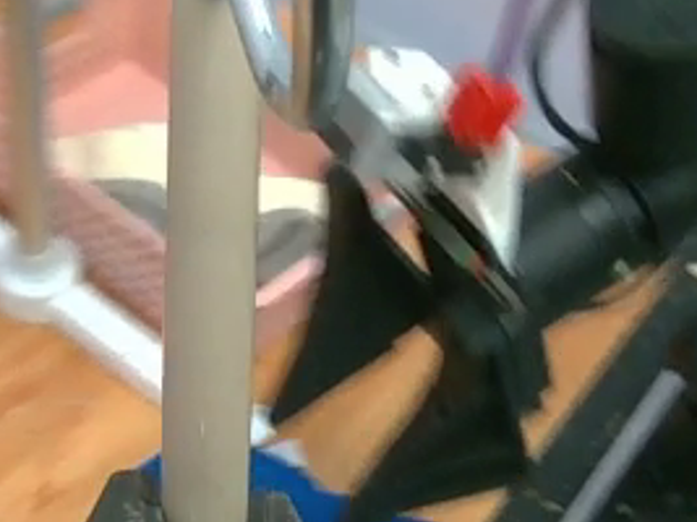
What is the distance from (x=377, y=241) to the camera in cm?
43.6

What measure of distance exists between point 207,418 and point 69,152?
65.8 cm

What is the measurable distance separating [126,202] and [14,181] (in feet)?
0.305

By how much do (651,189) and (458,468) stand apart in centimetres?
12.2

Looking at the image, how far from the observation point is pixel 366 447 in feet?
2.271

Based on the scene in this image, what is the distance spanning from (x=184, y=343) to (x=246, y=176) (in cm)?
1.9

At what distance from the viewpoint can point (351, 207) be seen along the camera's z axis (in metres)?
0.423

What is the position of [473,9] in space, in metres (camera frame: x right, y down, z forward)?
(0.104, -0.216, 1.019)

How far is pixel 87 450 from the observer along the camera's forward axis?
640 millimetres

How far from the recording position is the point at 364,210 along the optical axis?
1.395ft

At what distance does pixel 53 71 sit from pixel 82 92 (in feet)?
0.113

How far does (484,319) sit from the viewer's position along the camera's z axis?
0.376m

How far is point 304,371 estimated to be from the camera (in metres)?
0.464

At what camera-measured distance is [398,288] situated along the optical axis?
455 mm

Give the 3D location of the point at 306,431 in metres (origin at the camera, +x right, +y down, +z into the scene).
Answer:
(-0.027, 0.105, 0.687)

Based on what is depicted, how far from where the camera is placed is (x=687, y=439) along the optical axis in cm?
69.3

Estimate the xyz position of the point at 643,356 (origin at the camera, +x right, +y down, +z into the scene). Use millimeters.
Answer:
(200, 67, 799)
